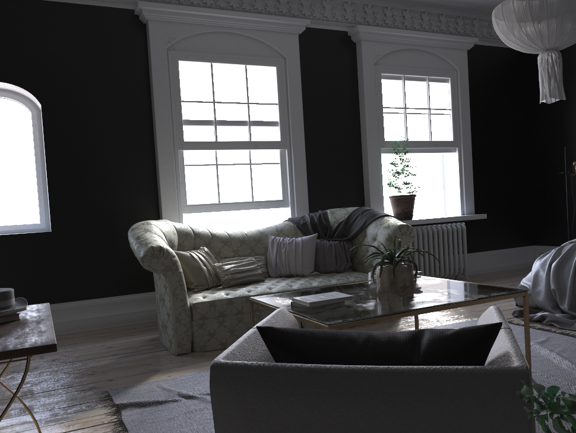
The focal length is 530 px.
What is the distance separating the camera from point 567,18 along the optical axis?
377 cm

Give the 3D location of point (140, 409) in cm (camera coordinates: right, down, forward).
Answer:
(-90, 117, 315)

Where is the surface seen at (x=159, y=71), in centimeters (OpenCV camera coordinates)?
(-142, -159, 584)

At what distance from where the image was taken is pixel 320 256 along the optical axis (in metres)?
5.65

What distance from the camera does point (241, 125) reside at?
6310 mm

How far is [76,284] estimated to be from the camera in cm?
556

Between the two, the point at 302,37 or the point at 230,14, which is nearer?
the point at 230,14

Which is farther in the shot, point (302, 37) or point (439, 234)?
point (439, 234)

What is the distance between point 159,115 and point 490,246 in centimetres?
534

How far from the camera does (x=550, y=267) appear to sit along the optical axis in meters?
5.07

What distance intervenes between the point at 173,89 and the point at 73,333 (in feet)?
9.37

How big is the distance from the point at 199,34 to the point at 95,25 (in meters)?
1.13

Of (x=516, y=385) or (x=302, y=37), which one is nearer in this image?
(x=516, y=385)

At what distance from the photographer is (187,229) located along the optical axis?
5401 millimetres

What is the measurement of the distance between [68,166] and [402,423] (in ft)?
17.1

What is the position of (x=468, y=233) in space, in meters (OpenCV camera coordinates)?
(2.73, 0.26, 7.96)

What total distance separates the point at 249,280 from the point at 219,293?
52 cm

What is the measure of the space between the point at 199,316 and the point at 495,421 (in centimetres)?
360

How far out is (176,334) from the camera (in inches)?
171

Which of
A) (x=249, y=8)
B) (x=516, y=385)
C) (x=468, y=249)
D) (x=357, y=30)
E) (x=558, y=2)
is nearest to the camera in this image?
(x=516, y=385)

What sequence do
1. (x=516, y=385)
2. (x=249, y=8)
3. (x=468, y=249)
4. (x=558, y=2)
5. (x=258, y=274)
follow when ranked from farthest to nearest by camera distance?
(x=468, y=249) > (x=249, y=8) > (x=258, y=274) > (x=558, y=2) > (x=516, y=385)

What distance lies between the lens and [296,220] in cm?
603

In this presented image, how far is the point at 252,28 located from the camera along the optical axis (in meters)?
6.29
